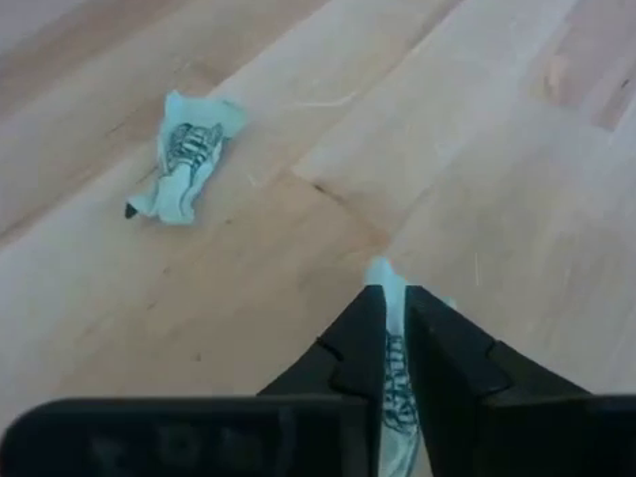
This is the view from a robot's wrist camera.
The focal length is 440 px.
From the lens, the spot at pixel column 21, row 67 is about 0.17 m away.
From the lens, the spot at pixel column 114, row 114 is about 0.16 m away.
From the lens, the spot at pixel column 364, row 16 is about 0.19 m away.
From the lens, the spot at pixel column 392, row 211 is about 0.15 m away.
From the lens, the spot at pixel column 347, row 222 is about 0.14 m away.
